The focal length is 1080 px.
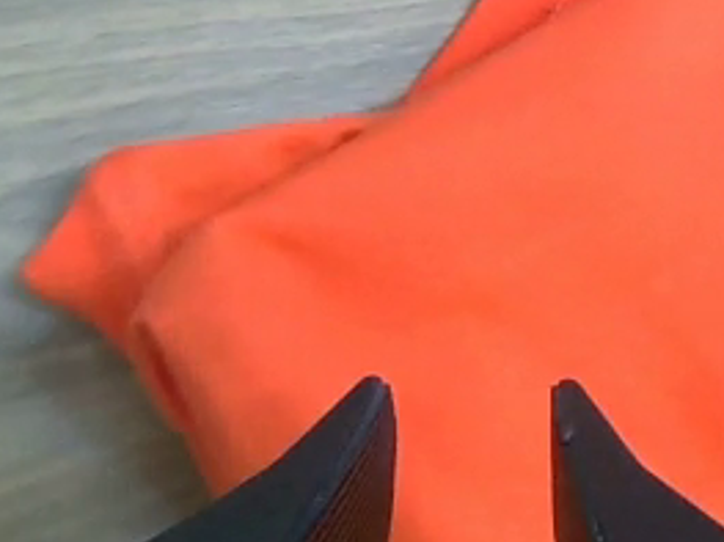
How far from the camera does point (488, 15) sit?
0.877 feet

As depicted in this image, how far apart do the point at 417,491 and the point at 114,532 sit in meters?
0.061

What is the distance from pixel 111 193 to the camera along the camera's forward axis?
210 millimetres

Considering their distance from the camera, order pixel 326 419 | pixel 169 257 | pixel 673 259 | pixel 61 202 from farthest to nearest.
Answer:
pixel 673 259, pixel 61 202, pixel 169 257, pixel 326 419

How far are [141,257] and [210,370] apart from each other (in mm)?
26

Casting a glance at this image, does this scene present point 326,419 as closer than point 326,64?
Yes

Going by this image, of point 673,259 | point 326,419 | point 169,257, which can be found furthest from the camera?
point 673,259

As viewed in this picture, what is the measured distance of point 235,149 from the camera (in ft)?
0.715

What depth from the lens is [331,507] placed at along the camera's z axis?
3.88 inches

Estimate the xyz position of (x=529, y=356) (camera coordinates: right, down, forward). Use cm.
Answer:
(3.6, 1.8, 22.7)

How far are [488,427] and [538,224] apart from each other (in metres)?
0.045

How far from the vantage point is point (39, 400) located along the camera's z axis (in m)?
0.219

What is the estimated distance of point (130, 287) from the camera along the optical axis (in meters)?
0.208

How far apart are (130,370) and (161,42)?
0.070m

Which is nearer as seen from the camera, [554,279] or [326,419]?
[326,419]

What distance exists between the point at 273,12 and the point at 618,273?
3.85 inches

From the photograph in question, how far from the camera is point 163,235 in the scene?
0.208 meters

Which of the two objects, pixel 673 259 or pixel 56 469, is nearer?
pixel 56 469

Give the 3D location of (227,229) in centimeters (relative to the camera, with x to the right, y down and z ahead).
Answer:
(-2.4, -0.8, 20.4)

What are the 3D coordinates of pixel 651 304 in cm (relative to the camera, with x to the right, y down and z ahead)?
(6.7, 0.8, 24.3)

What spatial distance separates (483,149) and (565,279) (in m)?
0.034

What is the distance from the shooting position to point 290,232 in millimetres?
208

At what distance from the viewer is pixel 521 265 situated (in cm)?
22.8
